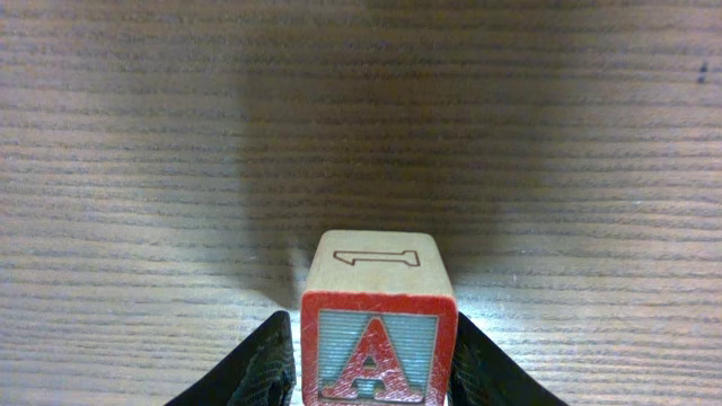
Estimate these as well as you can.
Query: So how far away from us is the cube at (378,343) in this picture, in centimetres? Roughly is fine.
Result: 7 cm.
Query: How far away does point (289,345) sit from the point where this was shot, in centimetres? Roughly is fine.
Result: 9 cm.
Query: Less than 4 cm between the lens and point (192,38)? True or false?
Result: False.
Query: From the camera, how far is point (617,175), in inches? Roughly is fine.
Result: 4 in.
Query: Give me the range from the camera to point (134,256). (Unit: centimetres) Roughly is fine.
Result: 10 cm.
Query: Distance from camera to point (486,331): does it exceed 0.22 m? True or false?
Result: False.
